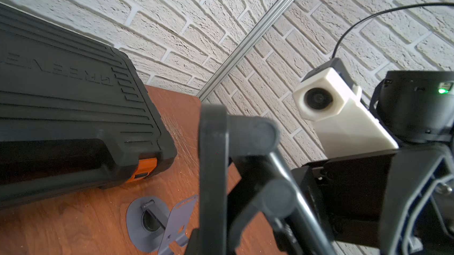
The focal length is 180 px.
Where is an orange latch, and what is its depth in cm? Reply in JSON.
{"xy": [148, 164], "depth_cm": 28.6}
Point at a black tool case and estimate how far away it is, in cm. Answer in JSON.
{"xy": [60, 123], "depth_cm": 21.0}
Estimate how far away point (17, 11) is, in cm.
26.2
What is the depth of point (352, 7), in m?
0.538
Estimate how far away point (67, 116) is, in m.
0.220
